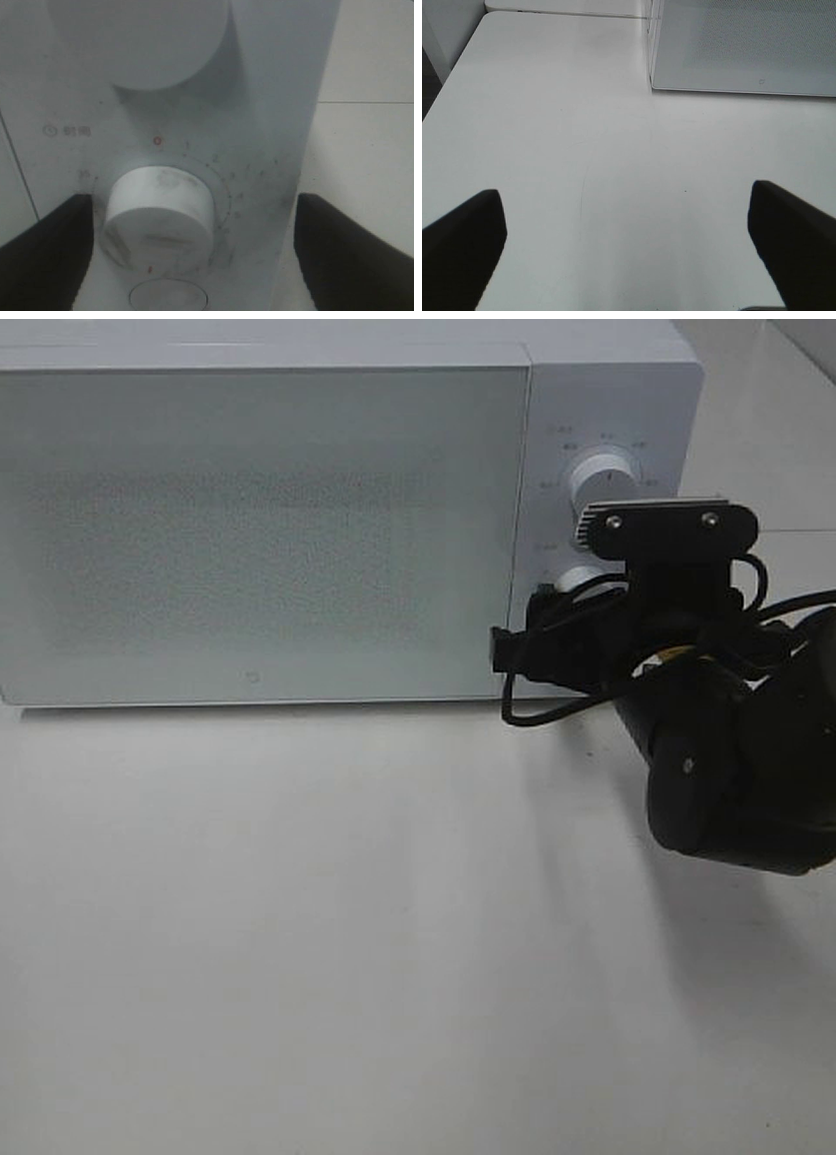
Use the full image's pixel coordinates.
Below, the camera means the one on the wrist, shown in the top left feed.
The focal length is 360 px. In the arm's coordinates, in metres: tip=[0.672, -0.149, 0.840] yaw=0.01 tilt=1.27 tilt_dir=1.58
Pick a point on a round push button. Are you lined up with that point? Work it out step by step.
Round push button: pixel (170, 299)
Where the gripper would land if lowered vertically: (195, 217)
Error right in the picture ≈ -0.009 m
Error up in the picture ≈ 0.005 m, after correcting for the viewing angle (in raw pixels, the point is below the landing spot)
Picture right, in the arm's axes = (cos(yaw), sin(yaw)) = (cos(0.01), sin(0.01)) = (1.000, 0.010)
Picture up, in the arm's axes = (-sin(yaw), cos(yaw)) = (-0.010, 1.000)
Move = error right × picture right + error up × picture up = -0.009 × (1.000, 0.010) + 0.005 × (-0.010, 1.000) = (-0.009, 0.005) m
Target = tip + move = (0.672, -0.149) + (-0.009, 0.005) = (0.663, -0.144) m
Distance to move = √((-0.009)² + 0.005²) = 0.010 m
Lined up (within 0.02 m)? 0.010 < 0.02, so yes
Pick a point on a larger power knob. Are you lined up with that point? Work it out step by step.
Larger power knob: pixel (139, 25)
Where the gripper would land if lowered vertically: (195, 217)
Error right in the picture ≈ -0.014 m
Error up in the picture ≈ -0.002 m
Picture right, in the arm's axes = (cos(yaw), sin(yaw)) = (cos(0.01), sin(0.01)) = (1.000, 0.010)
Picture up, in the arm's axes = (-sin(yaw), cos(yaw)) = (-0.010, 1.000)
Move = error right × picture right + error up × picture up = -0.014 × (1.000, 0.010) + (-0.002) × (-0.010, 1.000) = (-0.014, -0.002) m
Target = tip + move = (0.672, -0.149) + (-0.014, -0.002) = (0.658, -0.151) m
Distance to move = √((-0.014)² + (-0.002)²) = 0.014 m
Lined up (within 0.02 m)? 0.014 < 0.02, so yes
